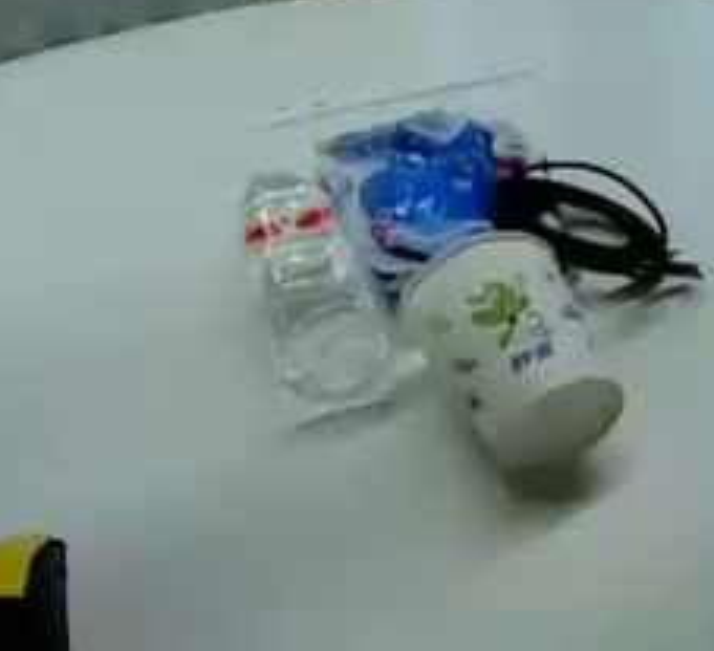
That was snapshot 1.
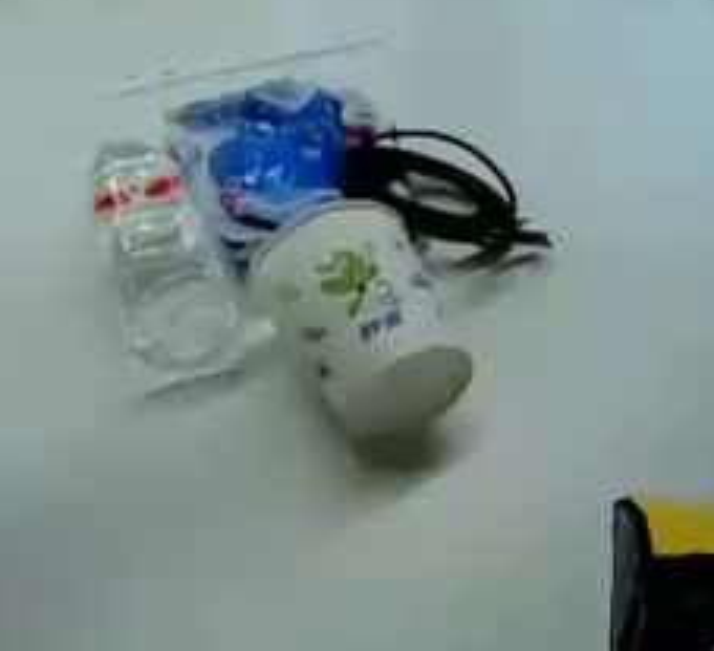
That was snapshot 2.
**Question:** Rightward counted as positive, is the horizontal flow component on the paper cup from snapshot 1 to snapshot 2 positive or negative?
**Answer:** negative

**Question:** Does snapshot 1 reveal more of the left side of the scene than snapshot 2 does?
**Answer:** yes

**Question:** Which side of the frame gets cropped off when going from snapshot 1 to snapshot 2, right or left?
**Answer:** left

